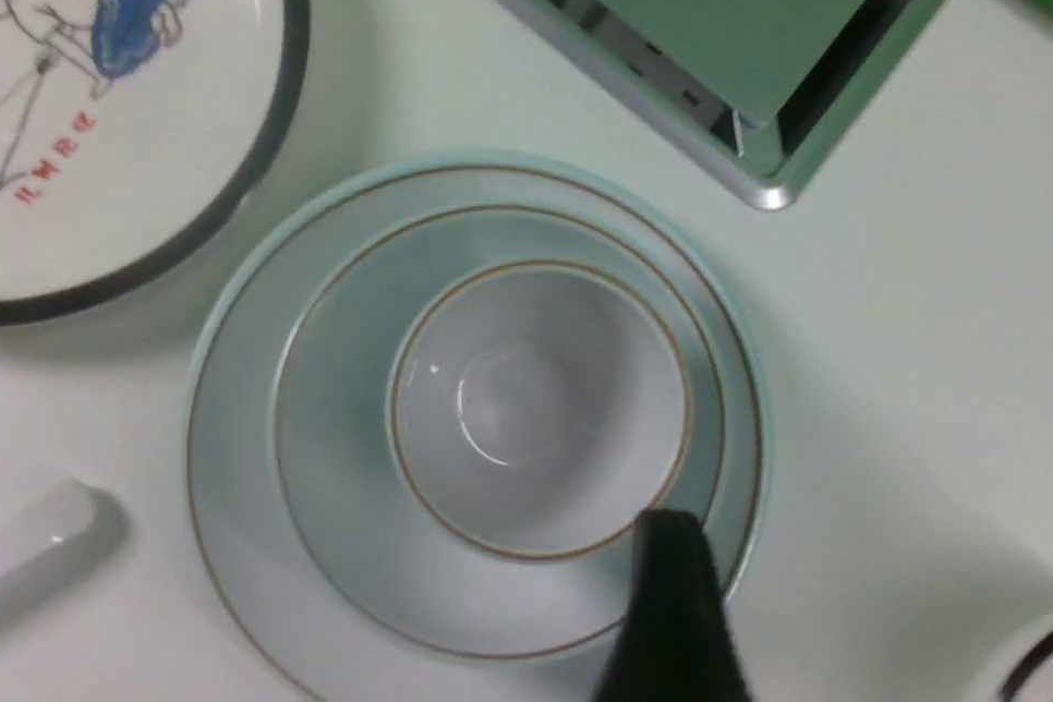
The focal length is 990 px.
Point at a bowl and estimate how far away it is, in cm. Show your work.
Location: (539, 406)
Edges: (540, 262), (540, 558)
Apparent size = 558 - 262 = 296 px
Actual size ≈ 9.5 cm
Depth = focal length * actual size / apparent size = 990 * 9.5 / 296 = 31.8 cm
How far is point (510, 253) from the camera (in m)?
0.305
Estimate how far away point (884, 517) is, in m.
0.343
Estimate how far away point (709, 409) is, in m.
0.321
